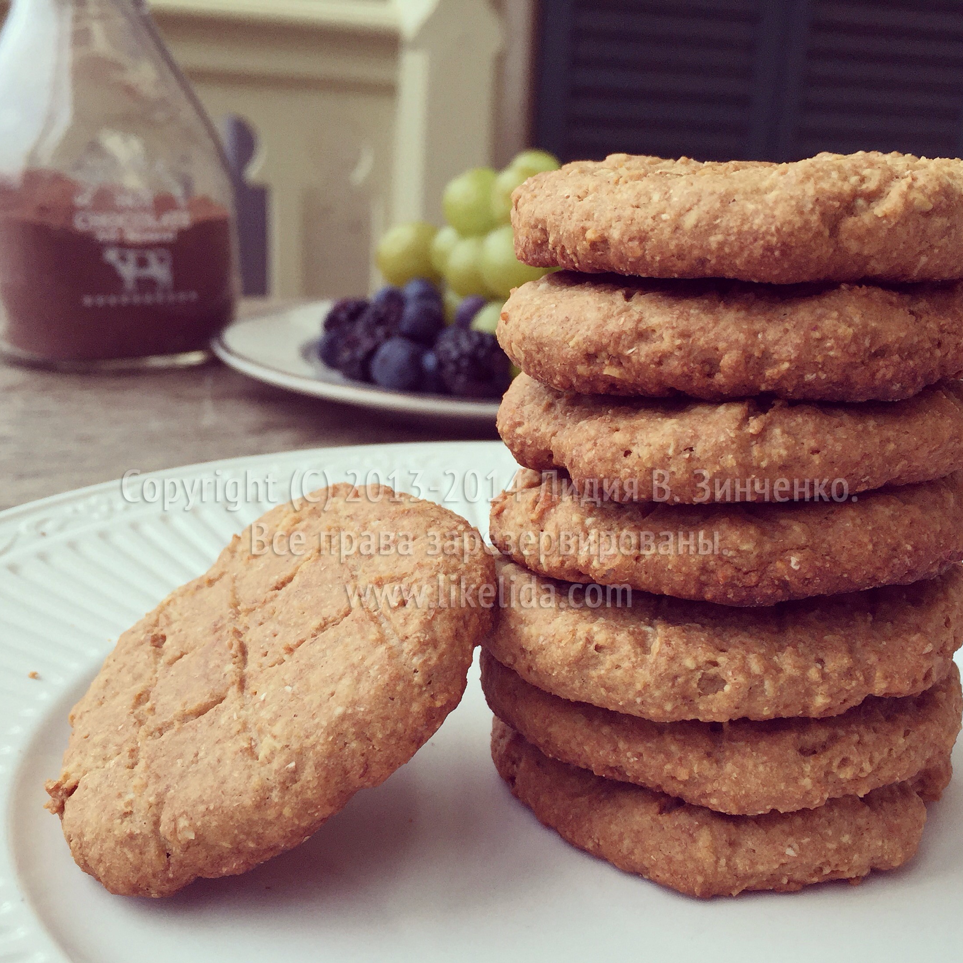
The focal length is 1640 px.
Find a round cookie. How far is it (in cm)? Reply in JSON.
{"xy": [775, 220], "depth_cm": 23.9}
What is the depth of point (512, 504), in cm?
26.9
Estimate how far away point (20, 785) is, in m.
0.27
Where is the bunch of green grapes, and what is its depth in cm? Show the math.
Position in the image: (467, 241)
Opposite edges: (402, 284), (545, 152)
Size in the image = √((545 − 402)² + (284 − 152)²) = 195 px
Real size ≈ 5.2 cm
Depth = focal length × real size ÷ size in the image = 1640 × 5.2 ÷ 195 = 43.7 cm
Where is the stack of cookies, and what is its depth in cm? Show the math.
Position in the image: (742, 504)
Opposite edges: (693, 893), (790, 164)
Size in the image = √((790 − 693)² + (893 − 164)²) = 735 px
Real size ≈ 11.3 cm
Depth = focal length × real size ÷ size in the image = 1640 × 11.3 ÷ 735 = 25.2 cm
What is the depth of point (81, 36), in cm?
39.3
